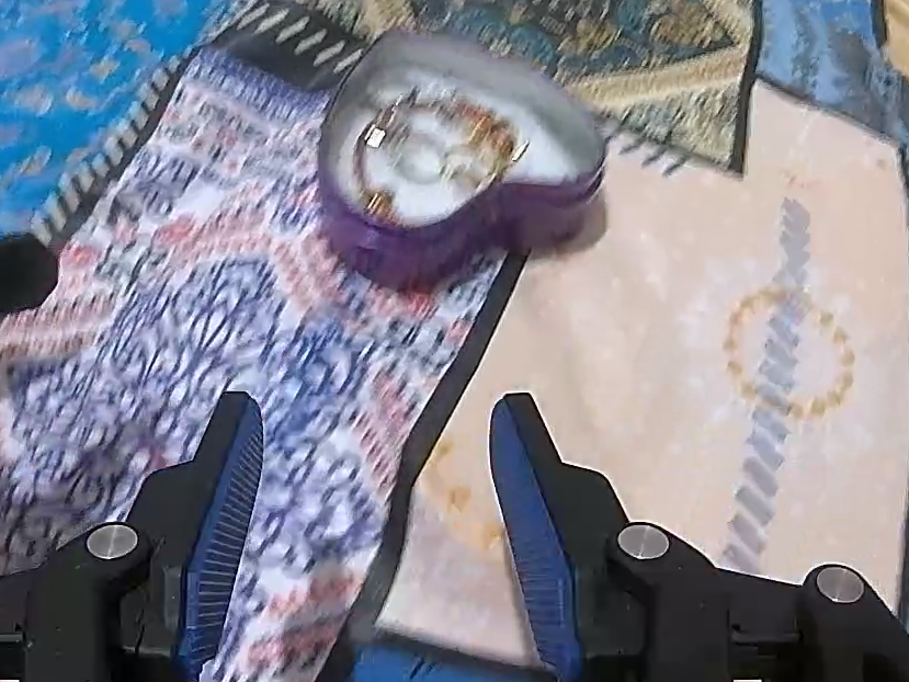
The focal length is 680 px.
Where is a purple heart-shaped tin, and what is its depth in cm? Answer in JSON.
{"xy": [544, 192], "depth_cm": 21.3}
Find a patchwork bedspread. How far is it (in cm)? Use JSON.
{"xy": [782, 345], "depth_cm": 20.5}
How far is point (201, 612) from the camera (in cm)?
7.2
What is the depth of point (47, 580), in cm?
6.9
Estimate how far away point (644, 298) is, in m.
0.22
